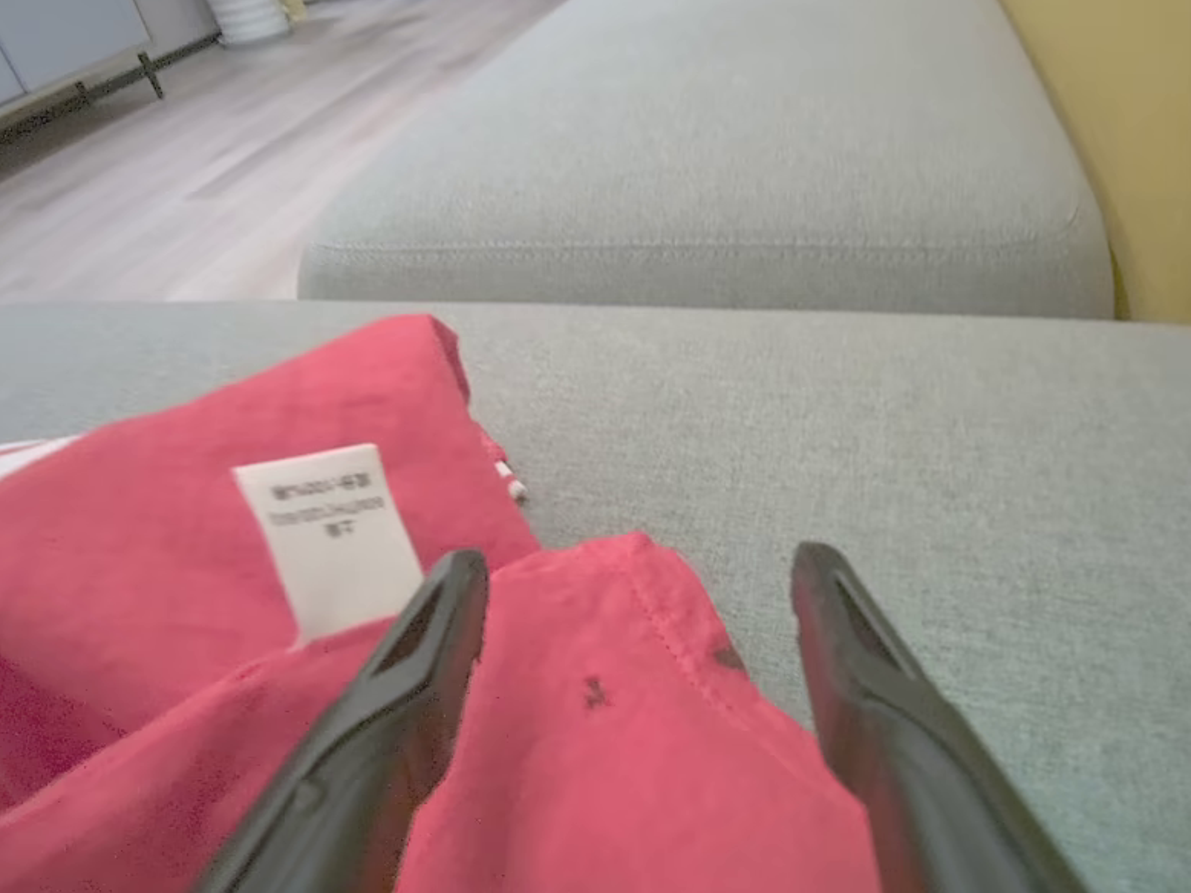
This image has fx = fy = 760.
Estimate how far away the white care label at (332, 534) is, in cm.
12.7
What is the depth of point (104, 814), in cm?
9.6
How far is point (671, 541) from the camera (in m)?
0.211
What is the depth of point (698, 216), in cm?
46.5
